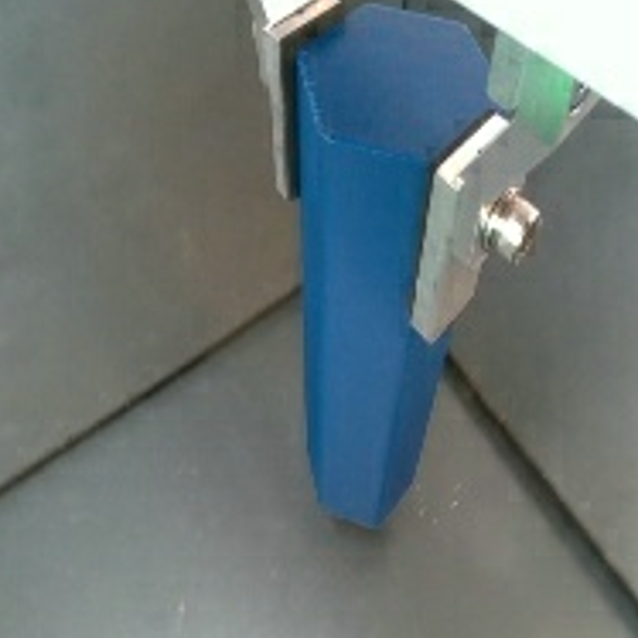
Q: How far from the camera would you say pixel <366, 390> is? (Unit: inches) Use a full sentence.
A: The estimated depth of pixel <366, 390> from the camera is 6.8 in.
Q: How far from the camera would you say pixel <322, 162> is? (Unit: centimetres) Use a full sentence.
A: Pixel <322, 162> sits 12.8 cm from the camera.
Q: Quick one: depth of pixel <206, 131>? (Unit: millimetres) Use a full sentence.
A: Pixel <206, 131> appears at a camera distance of 298 mm.
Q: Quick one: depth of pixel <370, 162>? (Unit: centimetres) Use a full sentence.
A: From the viewpoint of this photo, pixel <370, 162> is 12.2 cm away.
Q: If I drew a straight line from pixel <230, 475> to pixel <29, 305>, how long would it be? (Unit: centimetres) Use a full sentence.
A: The estimated distance from pixel <29, 305> to pixel <230, 475> is 11.9 cm.
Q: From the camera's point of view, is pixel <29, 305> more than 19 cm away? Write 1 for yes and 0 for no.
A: 1
